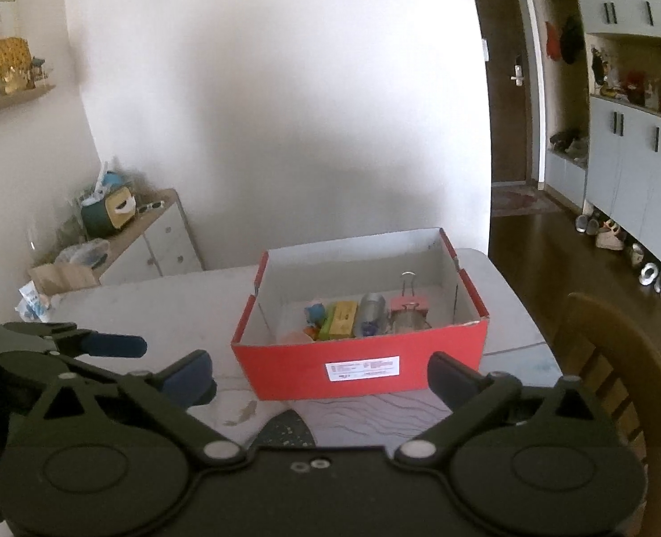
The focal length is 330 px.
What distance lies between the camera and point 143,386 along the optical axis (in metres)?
0.075

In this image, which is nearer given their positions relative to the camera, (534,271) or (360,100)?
(360,100)

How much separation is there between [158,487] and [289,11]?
1.299 metres

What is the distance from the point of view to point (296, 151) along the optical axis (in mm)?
1213

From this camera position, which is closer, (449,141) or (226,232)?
(449,141)

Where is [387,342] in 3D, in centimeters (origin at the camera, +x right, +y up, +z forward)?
(5.8, -7.5, 33.1)

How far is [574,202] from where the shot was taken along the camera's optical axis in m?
2.149

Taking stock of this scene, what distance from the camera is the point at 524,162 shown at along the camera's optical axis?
2643mm

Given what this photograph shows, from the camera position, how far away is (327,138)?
3.878 feet

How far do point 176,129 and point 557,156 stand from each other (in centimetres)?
278.2

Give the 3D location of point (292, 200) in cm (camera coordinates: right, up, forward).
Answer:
(-15.3, 27.4, 131.6)

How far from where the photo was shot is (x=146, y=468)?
4.4 centimetres

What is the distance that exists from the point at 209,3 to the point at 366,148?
2.765 feet

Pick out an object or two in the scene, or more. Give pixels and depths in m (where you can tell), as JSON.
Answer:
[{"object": "chair", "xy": [619, 374]}, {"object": "box", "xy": [360, 365], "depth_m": 0.355}]

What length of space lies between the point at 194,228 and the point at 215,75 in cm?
66.9

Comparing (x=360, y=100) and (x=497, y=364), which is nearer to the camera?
(x=497, y=364)

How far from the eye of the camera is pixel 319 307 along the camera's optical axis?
1.555 feet

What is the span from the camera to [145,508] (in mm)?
35
